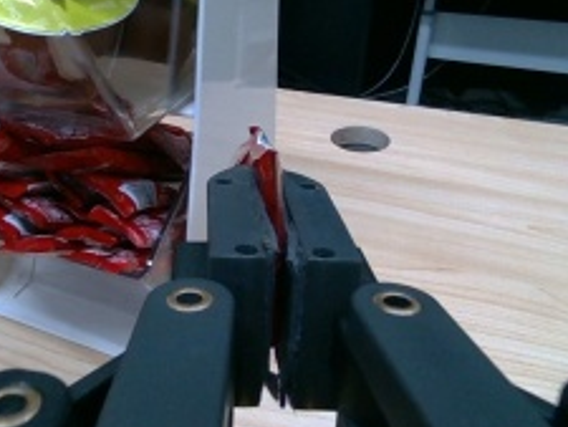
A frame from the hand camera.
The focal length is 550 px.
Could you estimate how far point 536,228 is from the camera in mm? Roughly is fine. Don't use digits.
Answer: three hundred eighty-one millimetres
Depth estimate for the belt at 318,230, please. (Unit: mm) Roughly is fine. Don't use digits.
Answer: no belt visible
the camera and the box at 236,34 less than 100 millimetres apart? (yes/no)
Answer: no
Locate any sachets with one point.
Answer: 44,190
